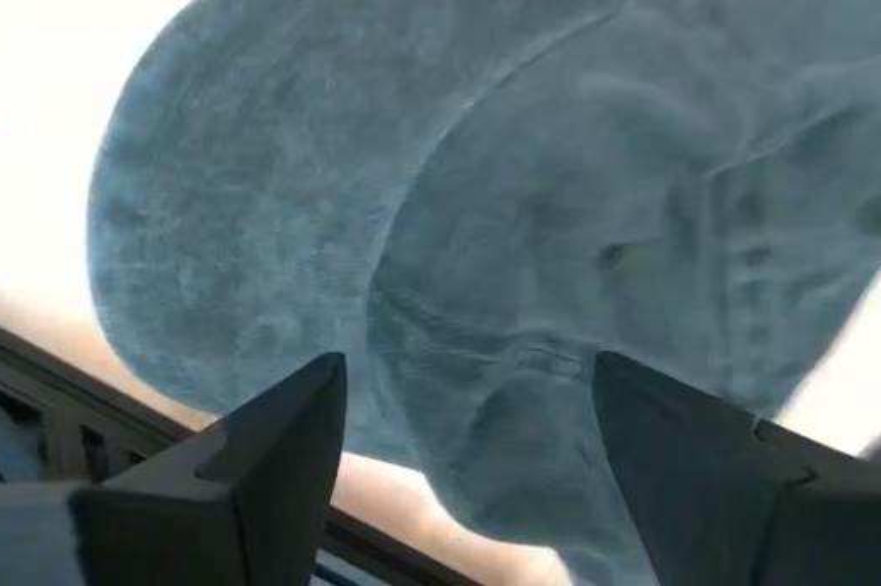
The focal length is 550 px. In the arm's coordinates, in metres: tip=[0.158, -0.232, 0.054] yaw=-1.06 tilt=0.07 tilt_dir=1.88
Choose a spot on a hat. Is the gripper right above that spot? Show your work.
Hat: at (471, 176)
Going straight down, the gripper lands at: (472, 287)
Gap right in the image: about -0.002 m
Gap up in the image: about 0.032 m
Image right, in the arm's axes = (cos(yaw), sin(yaw)) = (cos(-1.06), sin(-1.06)) = (0.489, -0.872)
Image up, in the arm's axes = (-sin(yaw), cos(yaw)) = (0.872, 0.489)
Move = gap right * image right + gap up * image up = -0.002 * (0.489, -0.872) + 0.032 * (0.872, 0.489) = (0.027, 0.017) m
New position = tip + move = (0.158, -0.232) + (0.027, 0.017) = (0.185, -0.215) m
Length of the move = sqrt(0.027^2 + 0.017^2) = 0.032 m
Lined up (within 0.02 m)? 0.032 >= 0.02, so no
